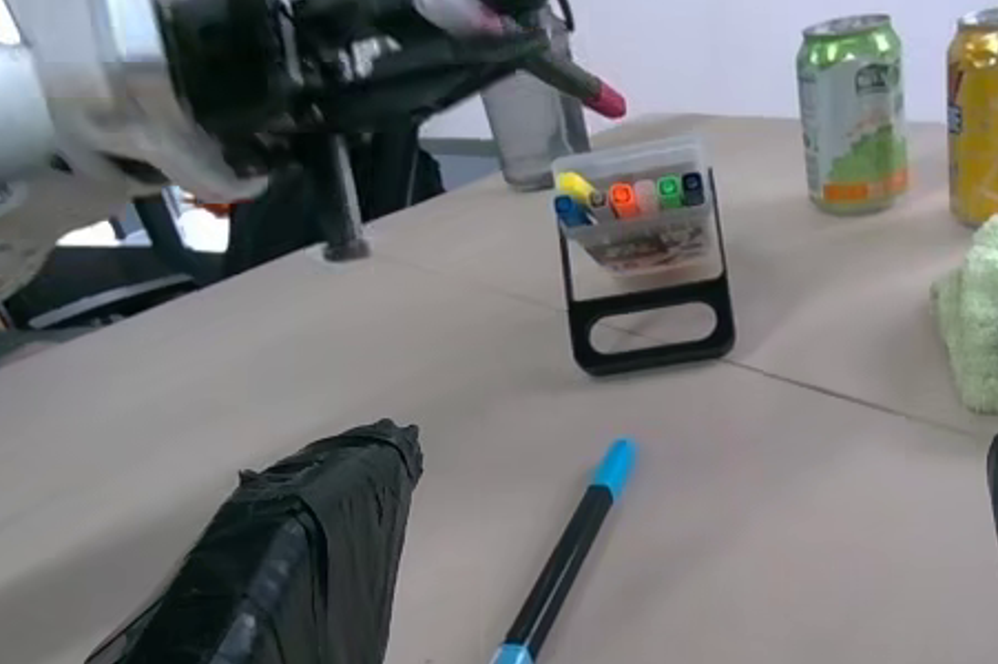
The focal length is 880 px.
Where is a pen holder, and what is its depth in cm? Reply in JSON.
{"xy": [653, 260], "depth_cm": 41.7}
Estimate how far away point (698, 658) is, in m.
0.26
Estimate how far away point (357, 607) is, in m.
0.08
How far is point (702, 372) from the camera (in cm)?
40.4
